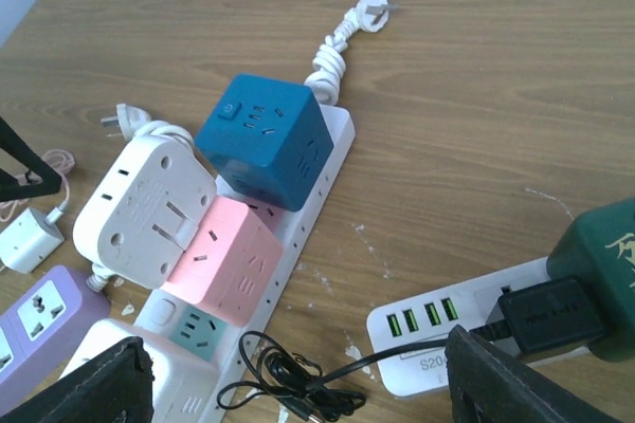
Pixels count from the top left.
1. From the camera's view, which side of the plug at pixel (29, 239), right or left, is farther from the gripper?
left
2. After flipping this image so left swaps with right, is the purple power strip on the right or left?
right
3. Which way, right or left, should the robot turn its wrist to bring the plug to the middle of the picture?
left
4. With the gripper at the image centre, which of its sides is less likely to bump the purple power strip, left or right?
right
